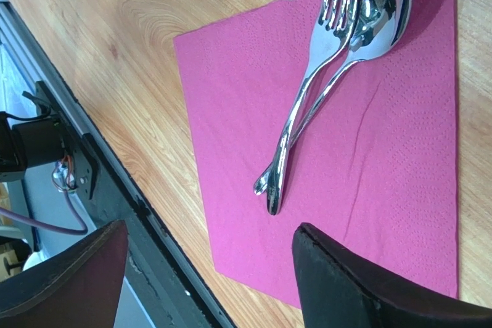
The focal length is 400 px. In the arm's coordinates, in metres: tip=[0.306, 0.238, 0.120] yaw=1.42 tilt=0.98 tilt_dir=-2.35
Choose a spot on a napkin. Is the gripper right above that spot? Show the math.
Napkin: at (371, 186)
Spot straight below the gripper: (360, 167)
Offset right in the image: about 0.007 m
Offset up in the image: about -0.008 m
Image right, in the arm's axes = (cos(yaw), sin(yaw)) = (cos(1.42), sin(1.42)) = (0.150, 0.989)
Image up, in the arm's axes = (-sin(yaw), cos(yaw)) = (-0.989, 0.150)
Move = offset right * image right + offset up * image up = 0.007 * (0.150, 0.989) + (-0.008) * (-0.989, 0.150) = (0.009, 0.006) m
Target = tip + move = (0.306, 0.238) + (0.009, 0.006) = (0.315, 0.244) m
Length of the move = sqrt(0.009^2 + 0.006^2) = 0.011 m
Lined up (within 0.02 m)? 0.011 < 0.02, so yes
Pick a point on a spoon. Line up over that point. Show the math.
Spoon: at (385, 10)
Spot straight below the gripper: (360, 167)
Offset right in the image: about 0.014 m
Offset up in the image: about 0.077 m
Image right, in the arm's axes = (cos(yaw), sin(yaw)) = (cos(1.42), sin(1.42)) = (0.150, 0.989)
Image up, in the arm's axes = (-sin(yaw), cos(yaw)) = (-0.989, 0.150)
Move = offset right * image right + offset up * image up = 0.014 * (0.150, 0.989) + 0.077 * (-0.989, 0.150) = (-0.074, 0.025) m
Target = tip + move = (0.306, 0.238) + (-0.074, 0.025) = (0.232, 0.263) m
Length of the move = sqrt((-0.074)^2 + 0.025^2) = 0.078 m
Lined up before the move (within 0.02 m)? 0.078 >= 0.02, so no
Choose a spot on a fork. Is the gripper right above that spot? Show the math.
Fork: at (333, 31)
Spot straight below the gripper: (360, 167)
Offset right in the image: about -0.018 m
Offset up in the image: about 0.069 m
Image right, in the arm's axes = (cos(yaw), sin(yaw)) = (cos(1.42), sin(1.42)) = (0.150, 0.989)
Image up, in the arm's axes = (-sin(yaw), cos(yaw)) = (-0.989, 0.150)
Move = offset right * image right + offset up * image up = -0.018 * (0.150, 0.989) + 0.069 * (-0.989, 0.150) = (-0.071, -0.007) m
Target = tip + move = (0.306, 0.238) + (-0.071, -0.007) = (0.235, 0.231) m
Length of the move = sqrt((-0.071)^2 + (-0.007)^2) = 0.071 m
Lined up (within 0.02 m)? 0.071 >= 0.02, so no
